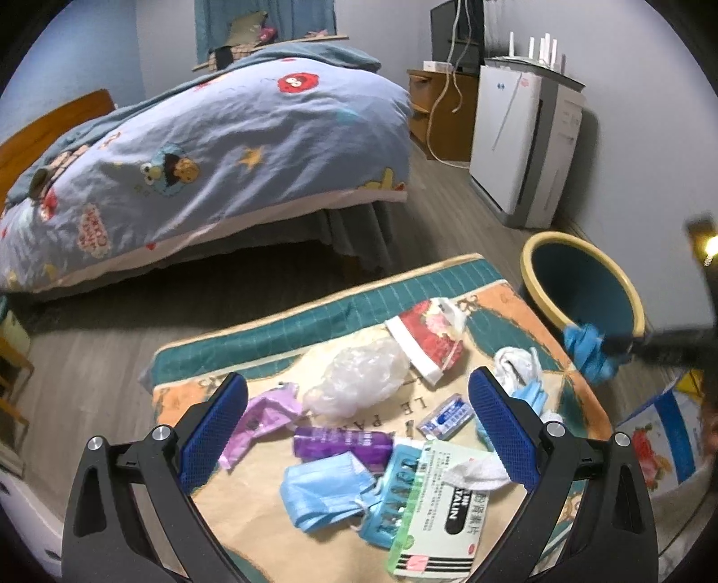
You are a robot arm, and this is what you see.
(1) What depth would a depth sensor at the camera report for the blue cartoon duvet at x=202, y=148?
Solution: about 413mm
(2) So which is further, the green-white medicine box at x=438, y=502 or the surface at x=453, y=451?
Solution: the surface at x=453, y=451
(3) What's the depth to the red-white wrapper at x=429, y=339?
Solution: about 294mm
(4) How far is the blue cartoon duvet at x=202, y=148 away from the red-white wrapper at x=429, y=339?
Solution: about 516mm
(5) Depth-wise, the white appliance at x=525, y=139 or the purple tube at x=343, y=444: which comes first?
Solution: the purple tube
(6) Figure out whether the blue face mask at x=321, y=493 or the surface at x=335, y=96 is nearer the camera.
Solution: the blue face mask at x=321, y=493
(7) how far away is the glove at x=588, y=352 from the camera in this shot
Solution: about 181mm
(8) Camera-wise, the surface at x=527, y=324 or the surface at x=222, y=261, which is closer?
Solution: the surface at x=527, y=324
